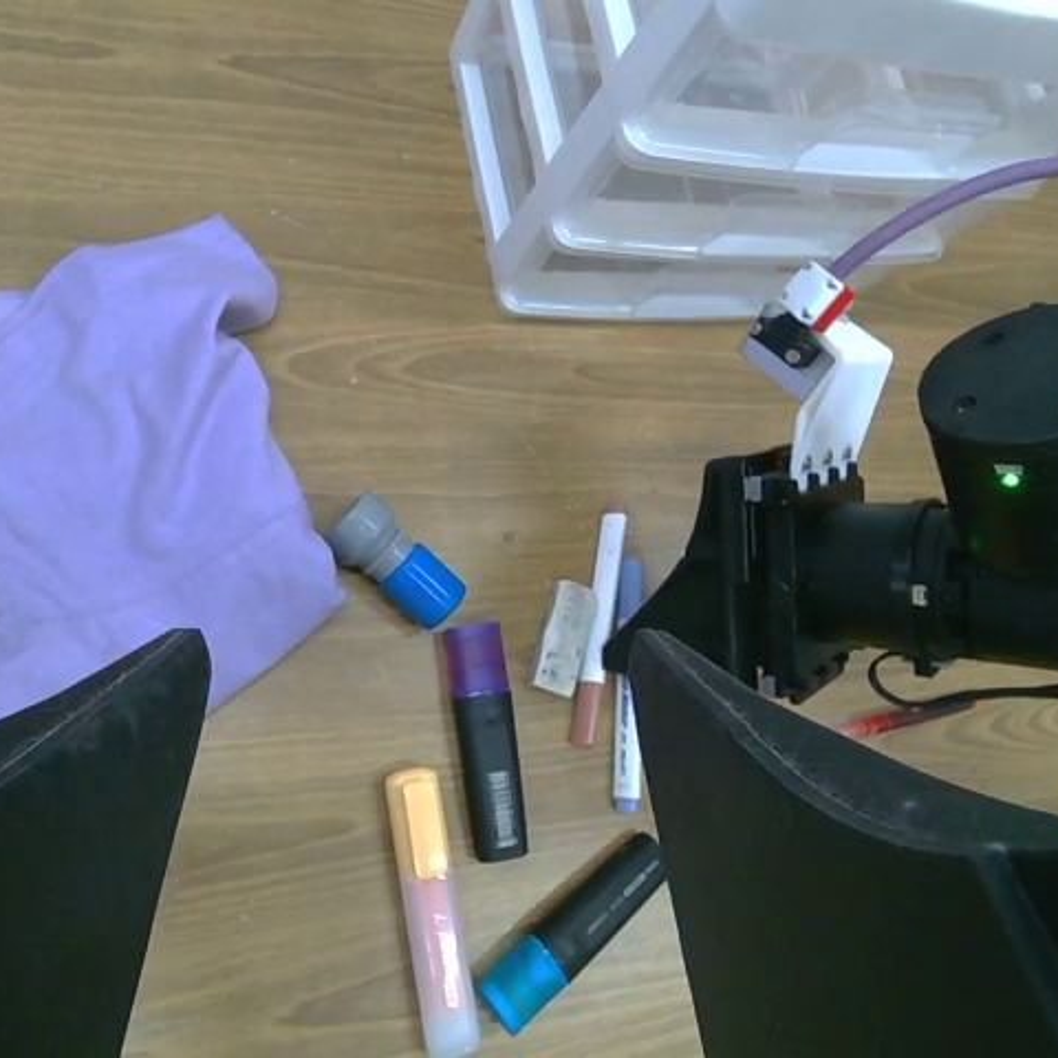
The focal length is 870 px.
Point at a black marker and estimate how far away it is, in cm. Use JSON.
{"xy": [571, 935], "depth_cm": 37.7}
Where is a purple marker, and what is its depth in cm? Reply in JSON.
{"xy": [483, 715], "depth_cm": 38.6}
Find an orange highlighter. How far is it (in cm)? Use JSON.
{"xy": [415, 792], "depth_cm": 36.8}
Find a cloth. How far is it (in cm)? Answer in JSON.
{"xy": [78, 490], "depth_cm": 33.9}
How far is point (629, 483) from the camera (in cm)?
45.6
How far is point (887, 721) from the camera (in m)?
0.467
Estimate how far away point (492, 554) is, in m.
0.423
